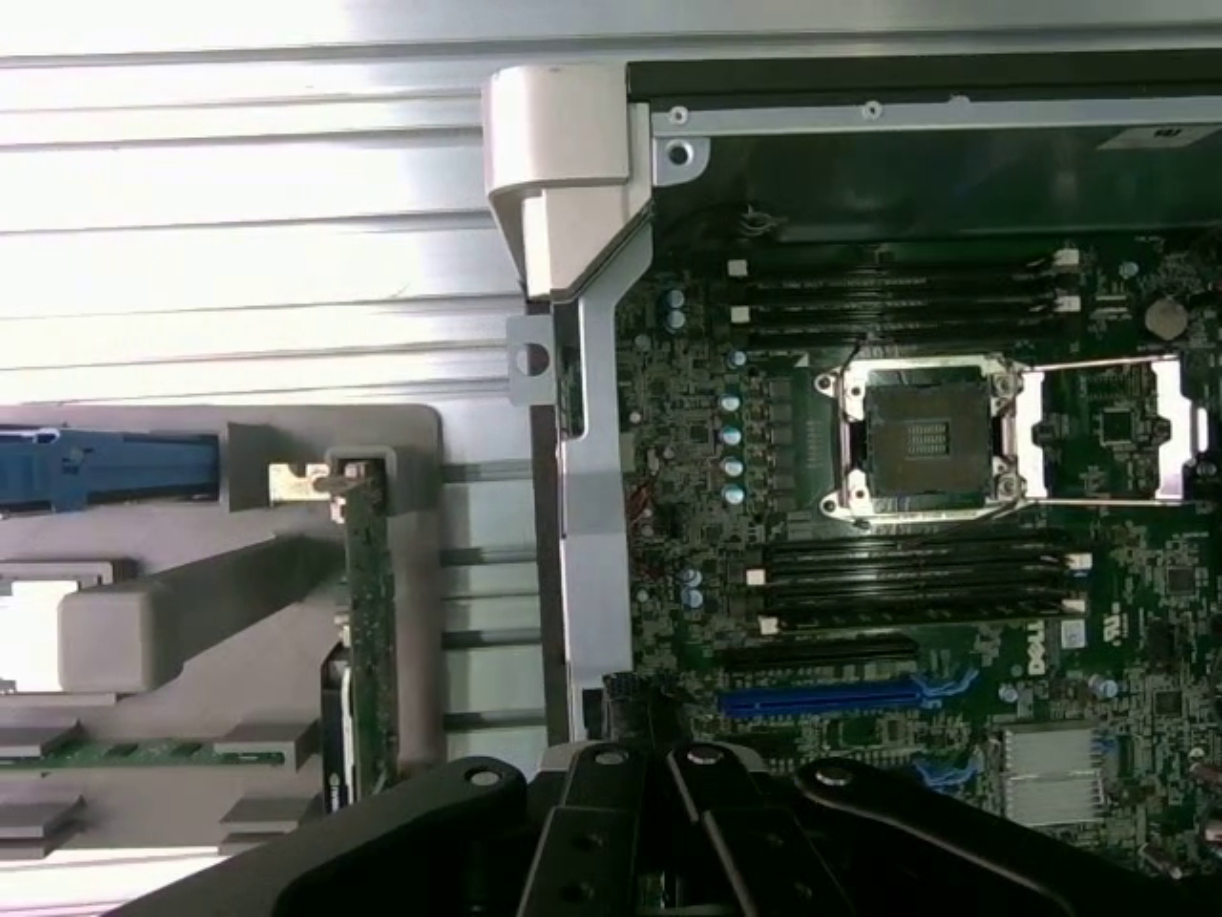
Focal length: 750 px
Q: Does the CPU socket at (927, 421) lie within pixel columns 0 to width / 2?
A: no
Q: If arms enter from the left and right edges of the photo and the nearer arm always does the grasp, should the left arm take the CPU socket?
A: no
